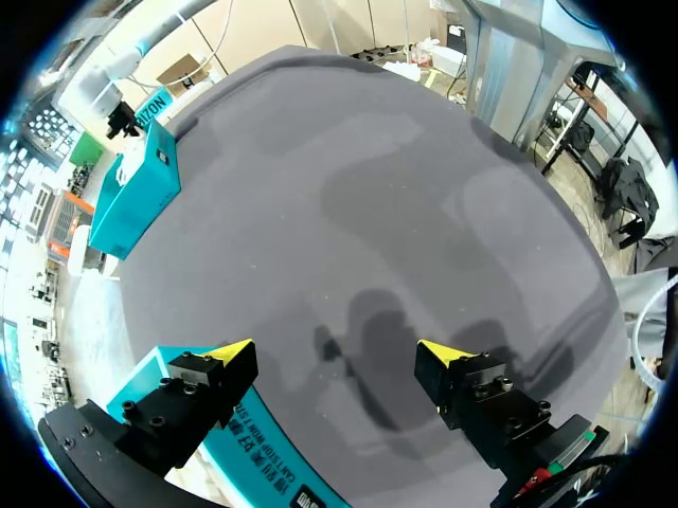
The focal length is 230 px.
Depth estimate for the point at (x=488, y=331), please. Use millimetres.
Around 239 mm.

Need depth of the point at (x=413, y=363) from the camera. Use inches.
Estimated at 10 in.

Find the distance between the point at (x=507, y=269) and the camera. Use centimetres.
I'd say 26 cm.

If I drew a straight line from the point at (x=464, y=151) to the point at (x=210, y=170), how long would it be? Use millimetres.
Straight line: 542 mm.

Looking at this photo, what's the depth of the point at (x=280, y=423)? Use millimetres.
That's 251 mm.

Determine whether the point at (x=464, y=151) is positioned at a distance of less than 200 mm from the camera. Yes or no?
No.

